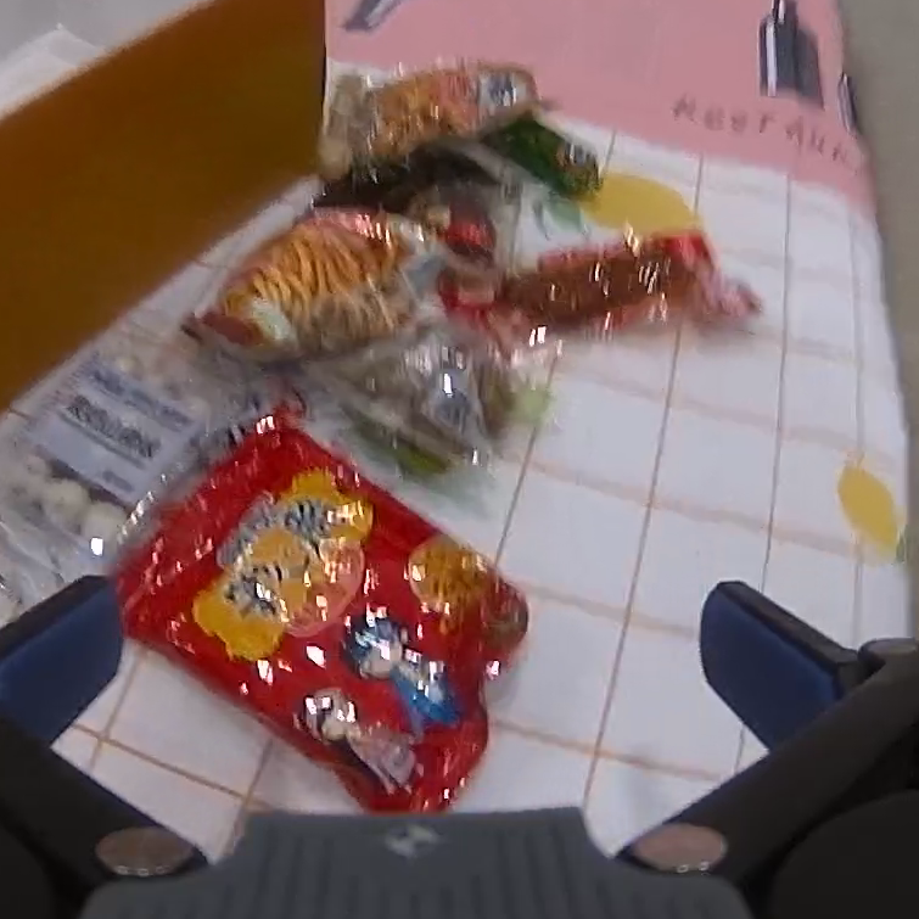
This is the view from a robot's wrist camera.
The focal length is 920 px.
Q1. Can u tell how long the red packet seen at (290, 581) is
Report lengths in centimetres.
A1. About 11.9cm

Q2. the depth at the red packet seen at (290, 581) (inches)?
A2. About 10.6in

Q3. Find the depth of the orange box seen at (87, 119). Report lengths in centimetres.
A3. About 30.5cm

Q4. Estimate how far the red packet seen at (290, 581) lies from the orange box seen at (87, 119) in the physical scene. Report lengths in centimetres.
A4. About 17.6cm

